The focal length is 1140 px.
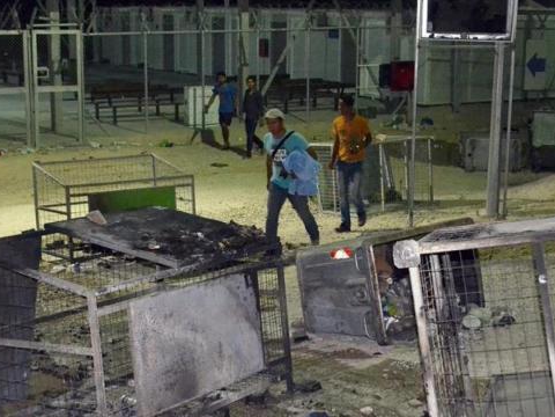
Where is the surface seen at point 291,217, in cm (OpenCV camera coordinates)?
(19, 11, 1490)

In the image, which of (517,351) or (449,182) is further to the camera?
(449,182)

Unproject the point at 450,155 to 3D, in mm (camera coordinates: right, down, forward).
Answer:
(3182, -968, 20967)

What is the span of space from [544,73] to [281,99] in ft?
23.9

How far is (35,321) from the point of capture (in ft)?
23.7

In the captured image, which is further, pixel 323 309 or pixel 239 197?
pixel 239 197

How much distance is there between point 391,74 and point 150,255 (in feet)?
59.3

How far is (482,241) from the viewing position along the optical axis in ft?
15.7

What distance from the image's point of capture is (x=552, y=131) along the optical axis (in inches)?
748

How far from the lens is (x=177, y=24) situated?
37.6m

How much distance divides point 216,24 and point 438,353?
32.2m

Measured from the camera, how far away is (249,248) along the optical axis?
7276 millimetres

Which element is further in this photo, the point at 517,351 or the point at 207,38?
the point at 207,38

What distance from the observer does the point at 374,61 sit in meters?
30.9

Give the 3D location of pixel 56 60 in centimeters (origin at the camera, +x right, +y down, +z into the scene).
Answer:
(-429, -286, 2202)

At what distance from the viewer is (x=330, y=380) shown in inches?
331

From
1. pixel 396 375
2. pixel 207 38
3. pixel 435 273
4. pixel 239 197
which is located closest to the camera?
pixel 435 273

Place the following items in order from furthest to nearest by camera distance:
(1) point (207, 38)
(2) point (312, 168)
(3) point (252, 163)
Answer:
(1) point (207, 38)
(3) point (252, 163)
(2) point (312, 168)

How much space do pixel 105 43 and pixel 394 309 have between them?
36506 mm

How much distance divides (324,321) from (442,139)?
48.8ft

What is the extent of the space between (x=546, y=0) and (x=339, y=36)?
6.27m

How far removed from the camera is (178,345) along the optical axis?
6.52 m

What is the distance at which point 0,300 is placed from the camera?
24.0 ft
